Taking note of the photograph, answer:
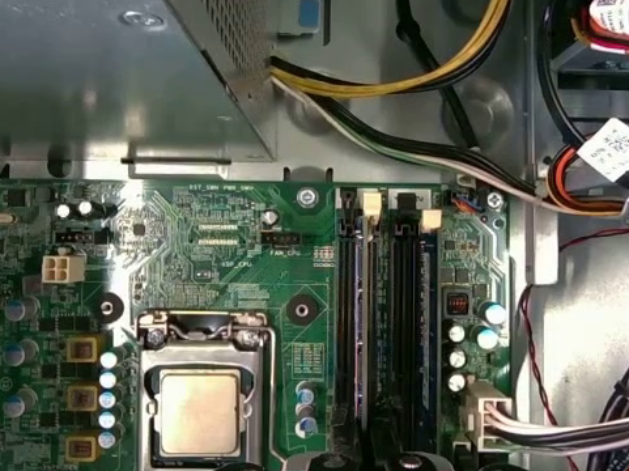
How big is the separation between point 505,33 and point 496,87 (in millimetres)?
23

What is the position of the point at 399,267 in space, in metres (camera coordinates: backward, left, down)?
(-0.190, -0.031, 0.012)

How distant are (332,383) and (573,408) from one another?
103mm

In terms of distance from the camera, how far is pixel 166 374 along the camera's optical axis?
0.644 ft

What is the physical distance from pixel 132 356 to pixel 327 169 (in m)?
0.105

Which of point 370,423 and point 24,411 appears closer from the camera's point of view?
point 370,423

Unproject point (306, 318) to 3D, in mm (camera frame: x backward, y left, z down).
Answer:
(-200, 3, 32)

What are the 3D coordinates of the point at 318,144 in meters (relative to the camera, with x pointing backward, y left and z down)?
(-0.211, -0.002, -0.037)

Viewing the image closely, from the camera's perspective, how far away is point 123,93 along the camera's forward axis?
0.370 ft

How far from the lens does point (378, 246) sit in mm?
193

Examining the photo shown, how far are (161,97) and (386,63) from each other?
0.122 m

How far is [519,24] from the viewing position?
0.210 metres

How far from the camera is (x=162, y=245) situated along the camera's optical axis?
0.203 m

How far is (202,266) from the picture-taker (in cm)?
20.2

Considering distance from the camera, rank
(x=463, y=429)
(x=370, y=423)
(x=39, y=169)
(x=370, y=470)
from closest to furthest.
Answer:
1. (x=370, y=470)
2. (x=370, y=423)
3. (x=463, y=429)
4. (x=39, y=169)

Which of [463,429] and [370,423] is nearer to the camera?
[370,423]

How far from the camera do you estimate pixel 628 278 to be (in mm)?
213

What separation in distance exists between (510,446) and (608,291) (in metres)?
0.086

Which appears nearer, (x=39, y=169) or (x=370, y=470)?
(x=370, y=470)

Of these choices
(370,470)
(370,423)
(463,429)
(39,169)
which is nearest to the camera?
(370,470)

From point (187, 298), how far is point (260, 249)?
0.034 metres

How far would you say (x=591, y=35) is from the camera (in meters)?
0.152

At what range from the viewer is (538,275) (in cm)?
20.5
